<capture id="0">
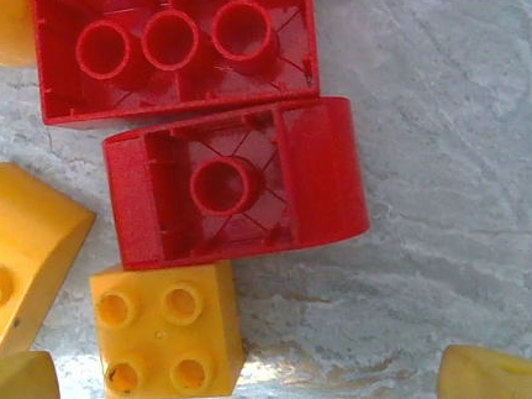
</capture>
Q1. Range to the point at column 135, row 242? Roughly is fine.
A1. 112 mm

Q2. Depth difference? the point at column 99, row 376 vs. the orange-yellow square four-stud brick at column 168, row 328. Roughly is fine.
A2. 21 mm

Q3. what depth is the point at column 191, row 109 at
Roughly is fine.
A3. 107 mm

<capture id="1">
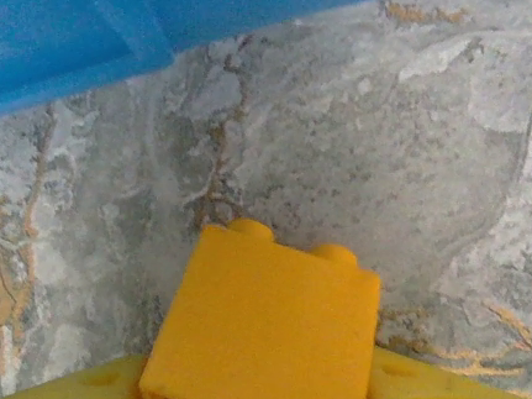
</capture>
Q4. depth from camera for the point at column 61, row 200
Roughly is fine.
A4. 98 mm

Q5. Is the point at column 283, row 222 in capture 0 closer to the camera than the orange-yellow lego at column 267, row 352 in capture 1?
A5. No

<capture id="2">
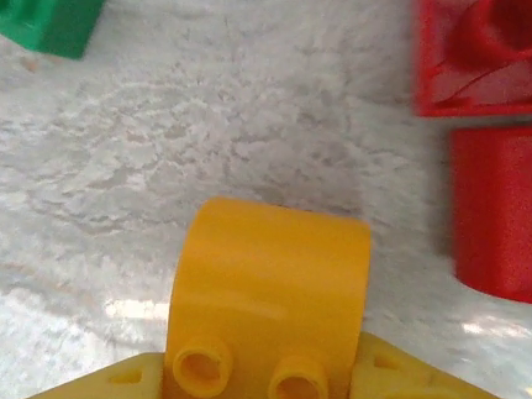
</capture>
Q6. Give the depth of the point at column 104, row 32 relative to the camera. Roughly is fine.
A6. 115 mm

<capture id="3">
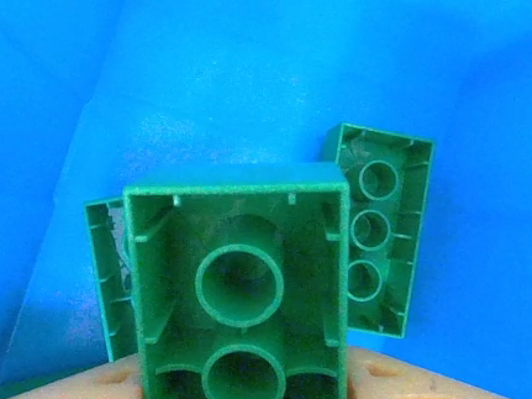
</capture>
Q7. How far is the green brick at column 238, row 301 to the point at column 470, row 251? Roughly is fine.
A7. 95 mm

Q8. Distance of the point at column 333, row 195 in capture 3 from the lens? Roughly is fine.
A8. 72 mm

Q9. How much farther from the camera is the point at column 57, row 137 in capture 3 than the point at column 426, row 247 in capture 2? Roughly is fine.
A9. 37 mm

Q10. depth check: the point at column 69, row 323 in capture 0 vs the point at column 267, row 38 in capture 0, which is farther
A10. The point at column 69, row 323 in capture 0

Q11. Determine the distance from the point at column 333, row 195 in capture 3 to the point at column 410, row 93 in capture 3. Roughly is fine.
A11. 121 mm

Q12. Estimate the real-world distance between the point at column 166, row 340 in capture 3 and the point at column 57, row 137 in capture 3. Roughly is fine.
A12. 94 mm

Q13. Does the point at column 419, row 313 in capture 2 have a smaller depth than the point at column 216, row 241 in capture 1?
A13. No

